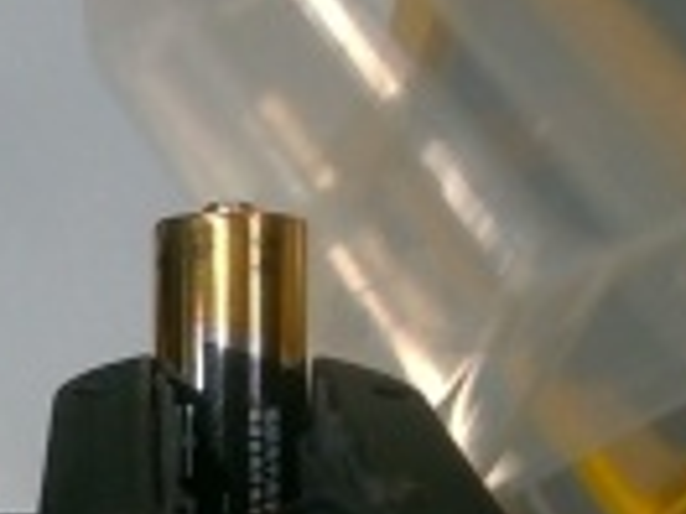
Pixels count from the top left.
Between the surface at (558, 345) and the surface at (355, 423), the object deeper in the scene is the surface at (558, 345).
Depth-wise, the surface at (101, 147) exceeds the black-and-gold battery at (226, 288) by 14.9 in.
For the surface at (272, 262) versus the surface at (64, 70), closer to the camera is the surface at (272, 262).
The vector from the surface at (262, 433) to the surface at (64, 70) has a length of 16.9 in.
